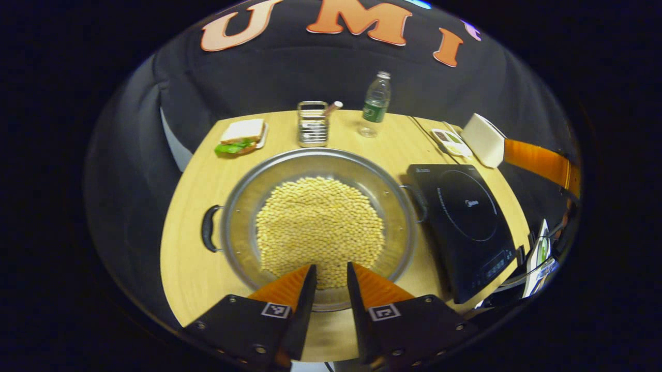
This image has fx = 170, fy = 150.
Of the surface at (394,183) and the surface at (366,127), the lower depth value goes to the surface at (394,183).
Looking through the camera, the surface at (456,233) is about 21.3 centimetres away.
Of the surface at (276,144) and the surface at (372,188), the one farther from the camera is the surface at (276,144).
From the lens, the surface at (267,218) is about 24.9 centimetres away.
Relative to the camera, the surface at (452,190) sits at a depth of 27.1 centimetres.
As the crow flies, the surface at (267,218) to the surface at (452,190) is 35.8 centimetres.
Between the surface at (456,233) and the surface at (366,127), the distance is 35.7 centimetres.
